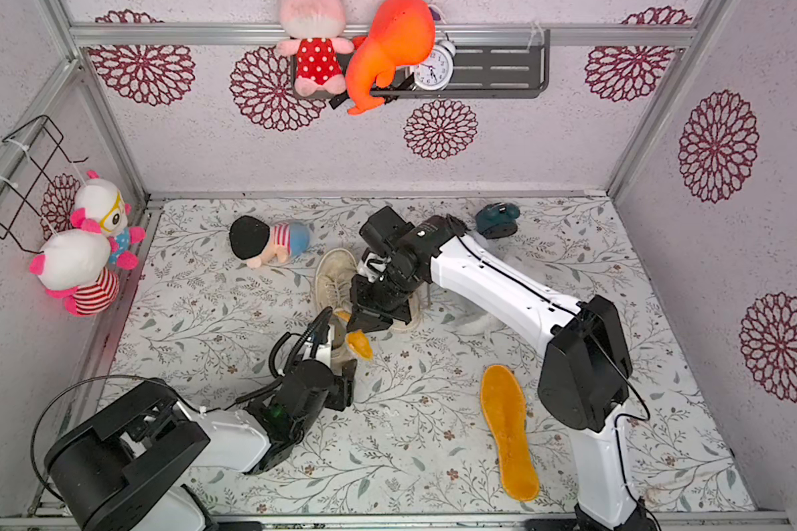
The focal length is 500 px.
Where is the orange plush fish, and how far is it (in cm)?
(402, 32), 84.4 cm
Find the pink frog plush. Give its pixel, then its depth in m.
(313, 15), 0.838 m
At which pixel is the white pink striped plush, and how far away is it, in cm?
(73, 267), 86.5 cm
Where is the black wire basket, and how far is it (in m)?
(13, 199), 0.771 m
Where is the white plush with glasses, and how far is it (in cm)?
(98, 205), 95.4 cm
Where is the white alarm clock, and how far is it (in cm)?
(432, 76), 91.9 cm
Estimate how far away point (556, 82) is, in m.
1.057
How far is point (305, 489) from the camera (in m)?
0.812
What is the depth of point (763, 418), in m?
0.837
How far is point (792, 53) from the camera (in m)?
0.775
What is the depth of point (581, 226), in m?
1.179
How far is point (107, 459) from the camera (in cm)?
46.2
